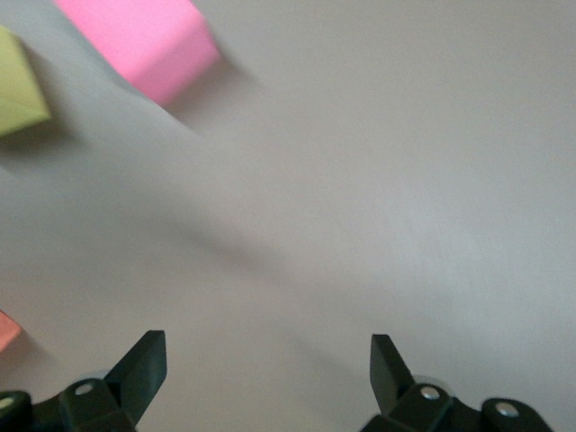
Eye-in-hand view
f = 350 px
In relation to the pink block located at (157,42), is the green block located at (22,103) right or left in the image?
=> left
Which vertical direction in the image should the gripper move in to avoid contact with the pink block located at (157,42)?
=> down
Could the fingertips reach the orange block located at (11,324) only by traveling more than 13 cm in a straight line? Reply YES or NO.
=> YES
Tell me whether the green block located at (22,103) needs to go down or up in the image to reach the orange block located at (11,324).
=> down
